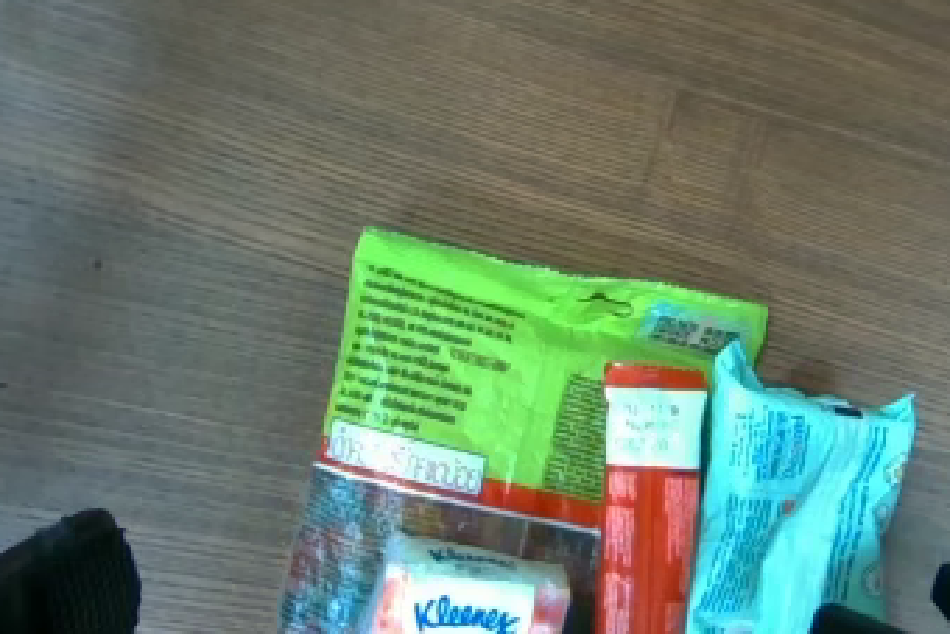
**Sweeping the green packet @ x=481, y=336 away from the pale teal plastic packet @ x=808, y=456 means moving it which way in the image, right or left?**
Left

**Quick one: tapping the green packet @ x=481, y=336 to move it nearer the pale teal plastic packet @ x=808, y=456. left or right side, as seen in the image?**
Left

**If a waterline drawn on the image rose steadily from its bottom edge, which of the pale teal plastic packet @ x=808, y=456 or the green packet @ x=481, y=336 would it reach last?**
The green packet

